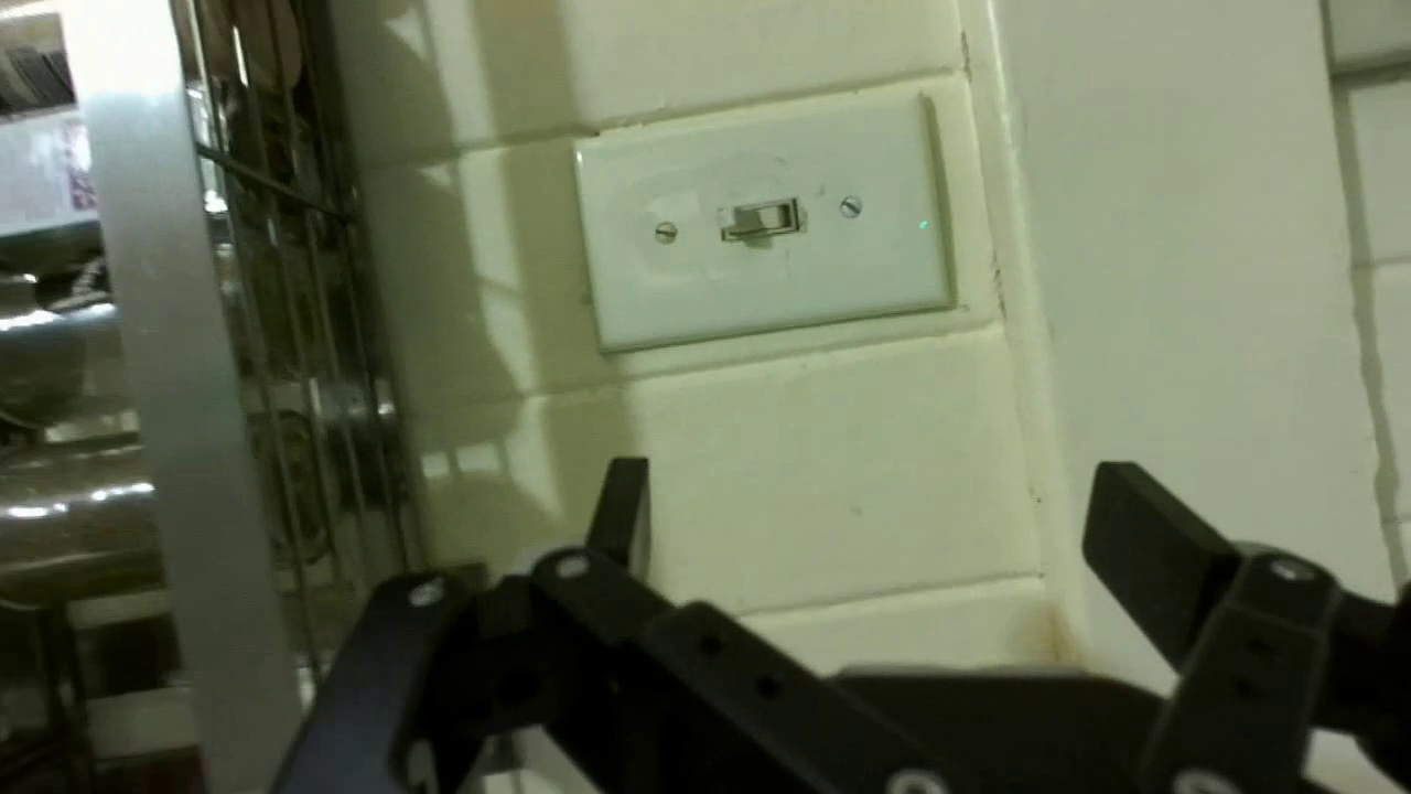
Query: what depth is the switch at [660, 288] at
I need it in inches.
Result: ~10.4 in
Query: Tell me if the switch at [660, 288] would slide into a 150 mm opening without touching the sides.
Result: yep
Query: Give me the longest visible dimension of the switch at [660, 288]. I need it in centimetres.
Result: ~11.9 cm
